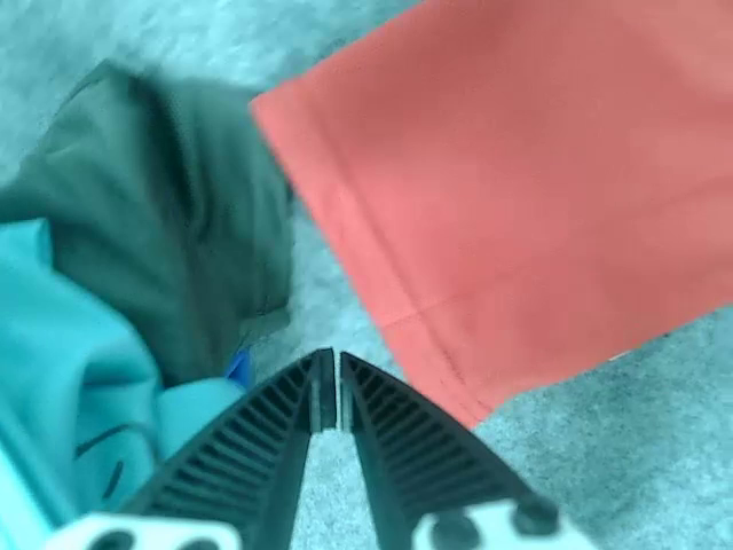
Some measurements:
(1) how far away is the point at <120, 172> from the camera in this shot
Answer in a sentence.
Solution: The distance from the camera to the point at <120, 172> is 0.160m.
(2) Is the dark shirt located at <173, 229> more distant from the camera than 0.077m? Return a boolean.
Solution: true
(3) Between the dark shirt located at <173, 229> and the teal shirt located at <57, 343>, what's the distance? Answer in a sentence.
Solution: Measured in 3D, the distance from the dark shirt located at <173, 229> to the teal shirt located at <57, 343> is 0.050m.
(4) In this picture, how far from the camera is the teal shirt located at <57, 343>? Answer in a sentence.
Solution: Measured from the camera, the teal shirt located at <57, 343> is 0.131m away.
